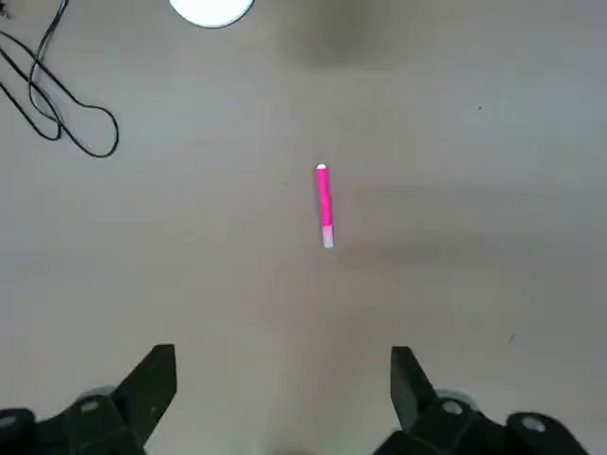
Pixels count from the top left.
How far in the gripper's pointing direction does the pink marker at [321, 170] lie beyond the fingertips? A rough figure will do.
Roughly 43 cm ahead of the tips.
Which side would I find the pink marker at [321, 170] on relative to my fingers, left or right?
For the pink marker at [321, 170], it's right.
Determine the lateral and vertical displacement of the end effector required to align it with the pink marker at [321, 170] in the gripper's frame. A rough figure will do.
The gripper should go 3 cm to the right and 9 cm up.
